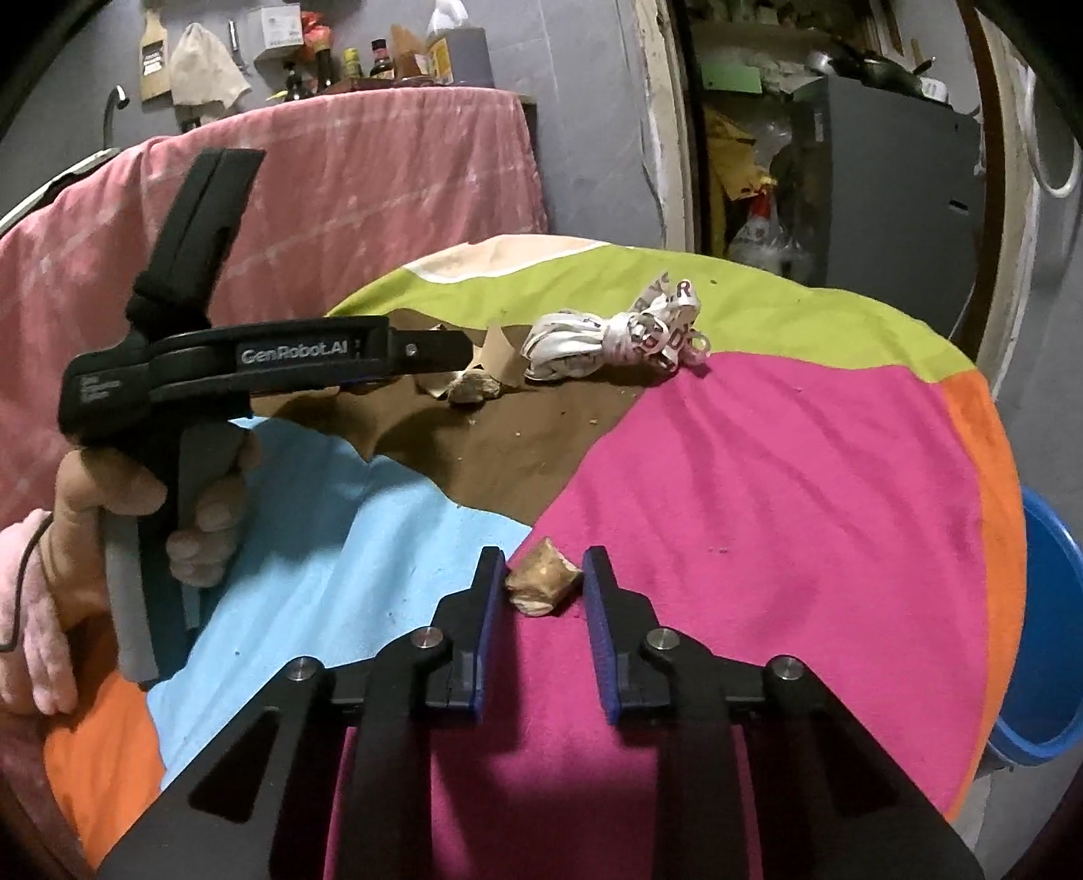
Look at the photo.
Find the true width of the small tan crumpled scrap seen at (541, 583). (Unit: mm) Roughly is fine. Answer in JSON.
Answer:
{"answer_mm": 20}
Nearer to camera: the pink cloth-covered counter seen at (338, 189), or the small tan crumpled scrap seen at (541, 583)? Answer in JSON.
Answer:
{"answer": "small tan crumpled scrap"}
distance from camera to the multicoloured cloth seen at (778, 487)? (Unit: mm) Roughly is fine. Answer in JSON.
Answer:
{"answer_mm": 129}
